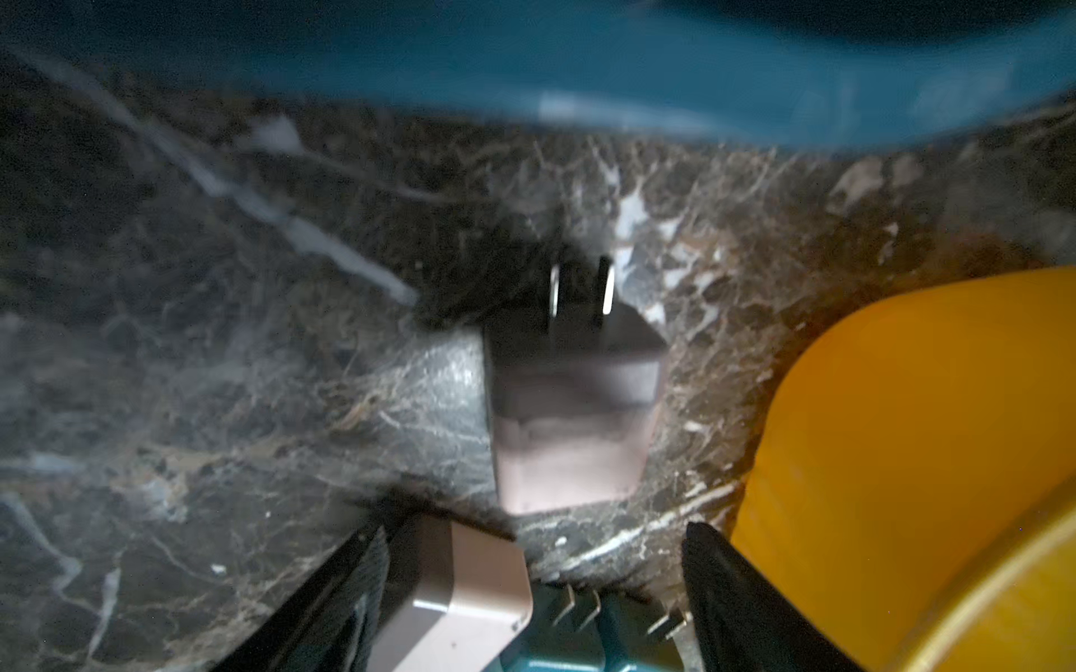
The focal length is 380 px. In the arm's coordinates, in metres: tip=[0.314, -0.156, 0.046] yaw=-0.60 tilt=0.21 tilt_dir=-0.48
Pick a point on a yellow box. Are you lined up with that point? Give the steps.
Yellow box: pixel (903, 435)
Spot straight below the gripper: (512, 454)
Error right in the picture ≈ 0.091 m
Error up in the picture ≈ 0.025 m
Picture right, in the arm's axes = (cos(yaw), sin(yaw)) = (cos(-0.60), sin(-0.60)) = (0.825, -0.565)
Picture up, in the arm's axes = (-sin(yaw), cos(yaw)) = (0.565, 0.825)
Move = error right × picture right + error up × picture up = 0.091 × (0.825, -0.565) + 0.025 × (0.565, 0.825) = (0.089, -0.031) m
Target = tip + move = (0.314, -0.156) + (0.089, -0.031) = (0.403, -0.187) m
Distance to move = √(0.089² + (-0.031)²) = 0.094 m
Lined up (within 0.02 m)? 0.094 ≥ 0.02, so no
